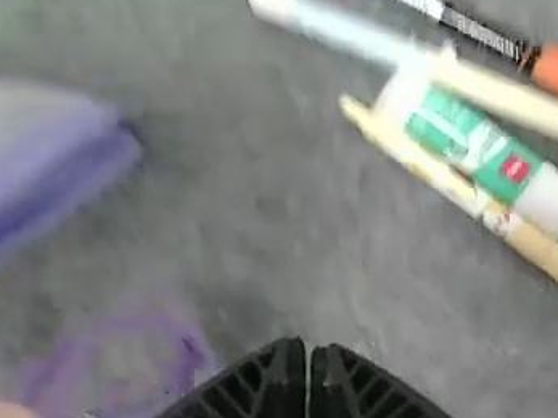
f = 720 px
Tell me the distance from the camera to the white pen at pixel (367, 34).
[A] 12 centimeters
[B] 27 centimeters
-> B
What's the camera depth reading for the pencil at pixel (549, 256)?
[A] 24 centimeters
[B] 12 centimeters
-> A
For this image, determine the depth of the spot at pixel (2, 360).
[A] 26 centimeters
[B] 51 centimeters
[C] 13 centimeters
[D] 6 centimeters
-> A
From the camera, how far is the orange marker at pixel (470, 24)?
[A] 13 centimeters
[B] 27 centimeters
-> B
